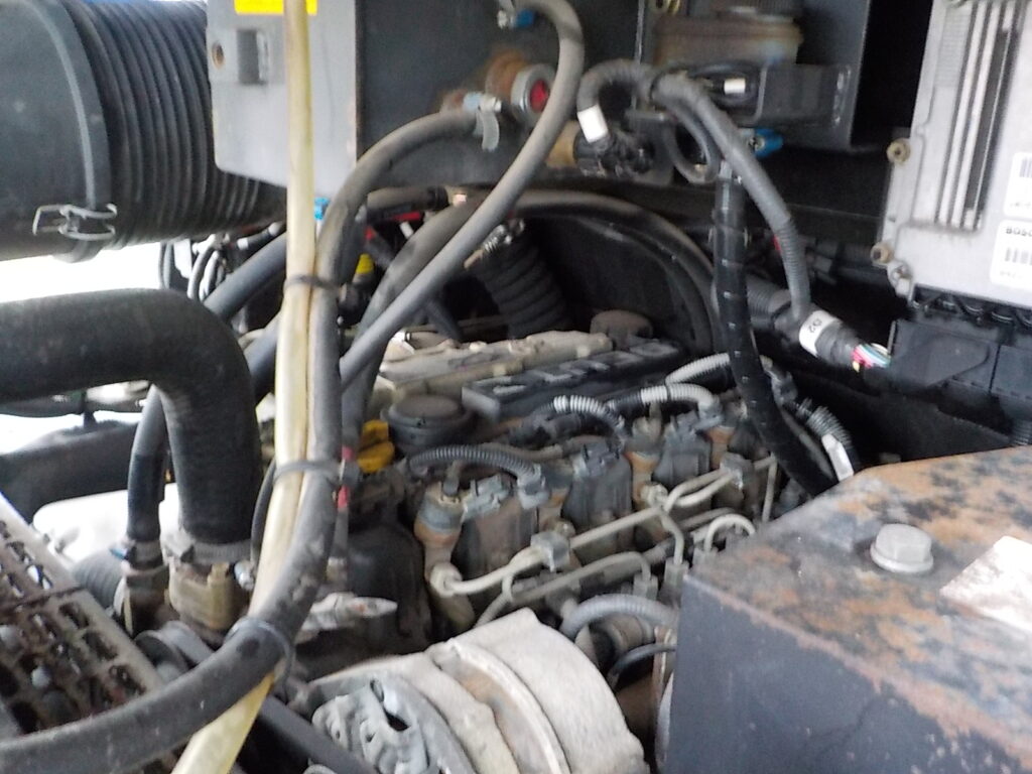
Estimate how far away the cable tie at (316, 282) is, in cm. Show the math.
Endpoints: (285, 279), (340, 286)
Real size ≈ 3.8 cm
Size in pixels = √((340 − 285)² + (286 − 279)²) = 55 px
Focal length ≈ 890 px
Distance = focal length × real size / size in pixels = 890 × 3.8 / 55 = 61.5 cm
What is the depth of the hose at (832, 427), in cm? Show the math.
Endpoints: (795, 400), (860, 463)
Real size ≈ 7.9 cm
Size in pixels = √((860 − 795)² + (463 − 400)²) = 91 px
Distance = focal length × real size / size in pixels = 890 × 7.9 / 91 = 77.3 cm
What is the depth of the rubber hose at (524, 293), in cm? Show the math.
Endpoints: (502, 245), (555, 330)
Real size ≈ 11.0 cm
Size in pixels = √((555 − 502)² + (330 − 245)²) = 100 px
Distance = focal length × real size / size in pixels = 890 × 11.0 / 100 = 97.9 cm
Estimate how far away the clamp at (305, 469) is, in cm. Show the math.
Endpoints: (275, 469), (341, 473)
Real size ≈ 4.3 cm
Size in pixels = √((341 − 275)² + (473 − 469)²) = 66 px
Distance = focal length × real size / size in pixels = 890 × 4.3 / 66 = 58.0 cm
